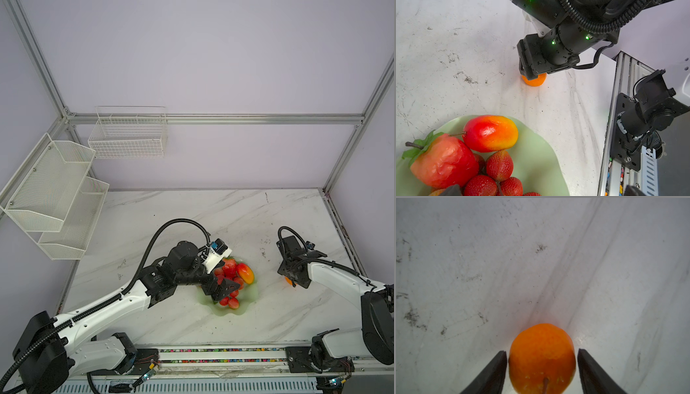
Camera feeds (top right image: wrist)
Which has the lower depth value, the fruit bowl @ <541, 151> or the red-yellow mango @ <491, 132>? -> red-yellow mango
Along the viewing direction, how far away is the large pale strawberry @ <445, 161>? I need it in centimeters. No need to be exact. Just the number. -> 19
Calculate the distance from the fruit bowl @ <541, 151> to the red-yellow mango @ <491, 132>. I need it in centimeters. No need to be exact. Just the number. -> 9
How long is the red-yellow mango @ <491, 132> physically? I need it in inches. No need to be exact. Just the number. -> 3
